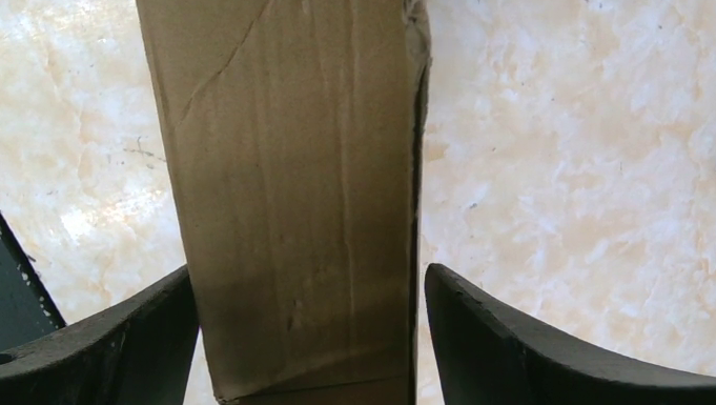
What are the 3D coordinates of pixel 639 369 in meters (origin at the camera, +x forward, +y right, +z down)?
(0.071, 0.043, 0.026)

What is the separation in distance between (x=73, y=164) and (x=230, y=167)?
0.214 meters

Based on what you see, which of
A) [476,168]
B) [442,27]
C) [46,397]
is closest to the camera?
[46,397]

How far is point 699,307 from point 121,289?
20.86 inches

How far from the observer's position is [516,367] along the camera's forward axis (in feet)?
0.267

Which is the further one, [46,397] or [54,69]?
[54,69]

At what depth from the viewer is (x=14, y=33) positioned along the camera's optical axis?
0.230 m

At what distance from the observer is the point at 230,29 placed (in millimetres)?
91

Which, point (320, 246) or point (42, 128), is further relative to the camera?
point (42, 128)

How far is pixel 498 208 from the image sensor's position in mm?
358

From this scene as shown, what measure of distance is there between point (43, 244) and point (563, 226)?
38.2cm

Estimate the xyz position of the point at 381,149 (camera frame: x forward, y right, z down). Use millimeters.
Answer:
(104, 5, -12)

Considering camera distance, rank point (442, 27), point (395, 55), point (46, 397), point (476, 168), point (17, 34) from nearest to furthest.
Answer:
1. point (46, 397)
2. point (395, 55)
3. point (17, 34)
4. point (442, 27)
5. point (476, 168)

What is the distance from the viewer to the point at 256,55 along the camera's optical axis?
0.307 ft

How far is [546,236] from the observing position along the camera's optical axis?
1.251ft

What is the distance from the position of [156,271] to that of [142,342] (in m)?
0.227

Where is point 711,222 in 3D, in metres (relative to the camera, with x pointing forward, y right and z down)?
(0.428, 0.317, 0.018)

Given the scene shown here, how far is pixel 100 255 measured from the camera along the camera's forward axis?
0.934ft

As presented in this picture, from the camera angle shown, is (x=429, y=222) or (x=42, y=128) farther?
(x=429, y=222)

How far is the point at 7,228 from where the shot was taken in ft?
0.863

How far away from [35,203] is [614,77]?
1.320ft

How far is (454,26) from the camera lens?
297 millimetres
